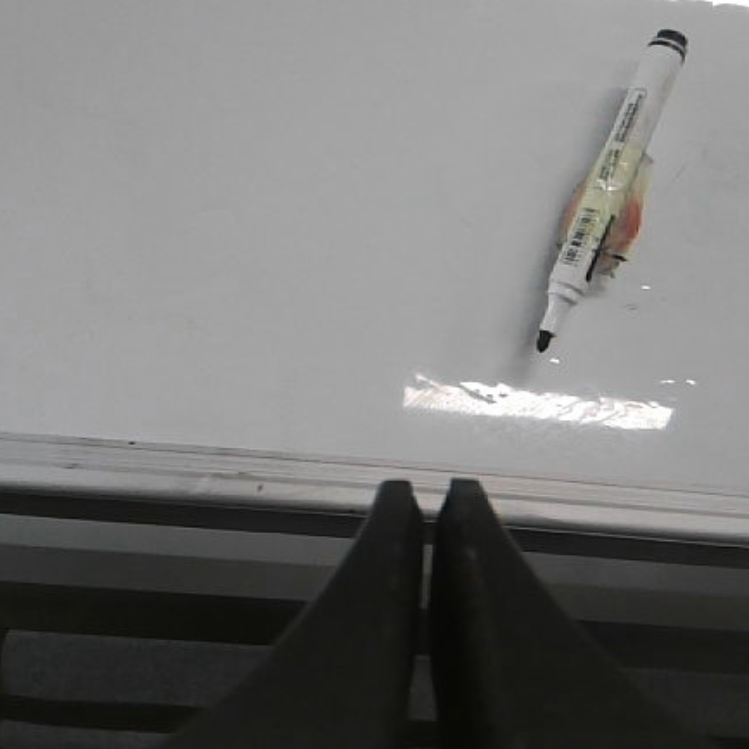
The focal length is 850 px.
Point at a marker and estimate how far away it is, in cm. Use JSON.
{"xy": [618, 173], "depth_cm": 32.2}
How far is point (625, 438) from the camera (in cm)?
32.8
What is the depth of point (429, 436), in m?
0.320
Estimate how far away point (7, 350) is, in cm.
30.7
